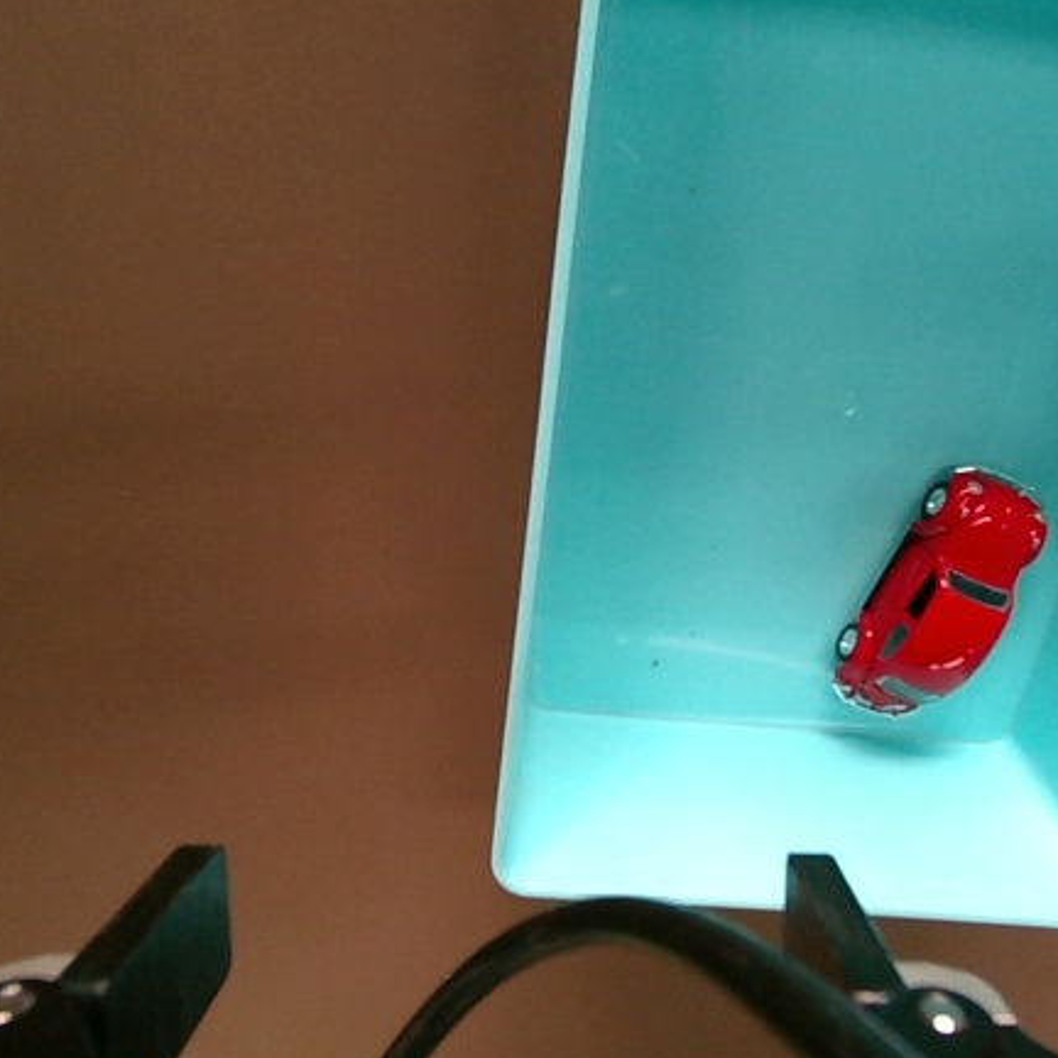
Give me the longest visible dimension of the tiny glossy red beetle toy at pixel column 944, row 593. 10.6 cm
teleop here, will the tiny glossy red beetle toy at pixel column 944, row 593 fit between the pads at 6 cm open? yes
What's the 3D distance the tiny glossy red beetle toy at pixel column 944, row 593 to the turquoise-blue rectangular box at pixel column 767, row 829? 11.2 cm
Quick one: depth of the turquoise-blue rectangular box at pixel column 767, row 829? 36.5 cm
